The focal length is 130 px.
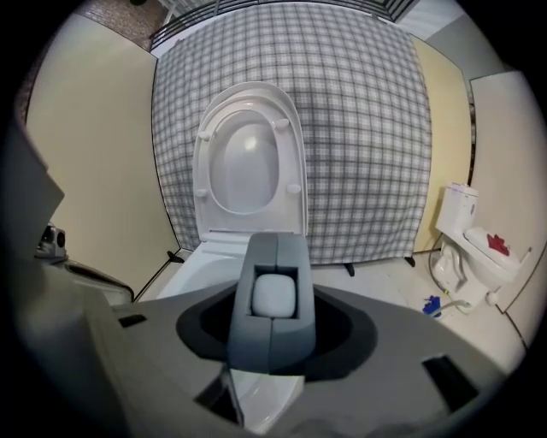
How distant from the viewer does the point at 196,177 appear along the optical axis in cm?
38.2

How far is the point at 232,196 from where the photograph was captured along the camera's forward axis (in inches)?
17.50

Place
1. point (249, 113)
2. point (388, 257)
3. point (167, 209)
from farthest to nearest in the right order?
point (167, 209), point (388, 257), point (249, 113)

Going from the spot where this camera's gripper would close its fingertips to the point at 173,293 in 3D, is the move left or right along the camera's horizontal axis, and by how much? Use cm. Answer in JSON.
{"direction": "left", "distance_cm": 24.3}

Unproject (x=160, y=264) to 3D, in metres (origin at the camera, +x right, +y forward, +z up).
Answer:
(-0.916, 0.804, -0.372)

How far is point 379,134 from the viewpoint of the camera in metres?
0.473

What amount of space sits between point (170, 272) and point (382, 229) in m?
1.535

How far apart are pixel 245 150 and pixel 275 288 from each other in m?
0.439

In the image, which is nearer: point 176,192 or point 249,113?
point 249,113

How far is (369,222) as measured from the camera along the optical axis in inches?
26.00

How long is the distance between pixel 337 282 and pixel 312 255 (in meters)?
0.238

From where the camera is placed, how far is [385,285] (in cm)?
61.7

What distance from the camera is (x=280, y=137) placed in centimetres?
32.8

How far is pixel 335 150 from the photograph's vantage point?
0.538m

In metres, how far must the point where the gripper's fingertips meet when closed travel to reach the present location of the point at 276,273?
0.028

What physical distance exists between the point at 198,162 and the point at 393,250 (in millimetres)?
1221

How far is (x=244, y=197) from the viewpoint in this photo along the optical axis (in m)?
0.442

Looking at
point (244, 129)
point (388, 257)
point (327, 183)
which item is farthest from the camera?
point (388, 257)

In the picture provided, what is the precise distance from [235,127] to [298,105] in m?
0.329

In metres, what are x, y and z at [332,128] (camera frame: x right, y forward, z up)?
(0.271, 0.499, 0.415)

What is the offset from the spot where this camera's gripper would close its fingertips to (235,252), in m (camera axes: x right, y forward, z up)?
(-0.114, 0.277, -0.053)

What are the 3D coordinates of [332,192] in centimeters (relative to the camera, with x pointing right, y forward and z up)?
(29.8, 61.9, 13.4)

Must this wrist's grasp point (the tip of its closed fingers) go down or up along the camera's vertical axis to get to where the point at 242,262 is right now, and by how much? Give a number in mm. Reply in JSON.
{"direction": "down", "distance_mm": 84}

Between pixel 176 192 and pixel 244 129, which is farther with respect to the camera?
pixel 176 192

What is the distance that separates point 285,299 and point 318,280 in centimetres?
81.6

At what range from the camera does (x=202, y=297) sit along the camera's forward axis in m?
0.062

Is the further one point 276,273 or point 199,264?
point 199,264
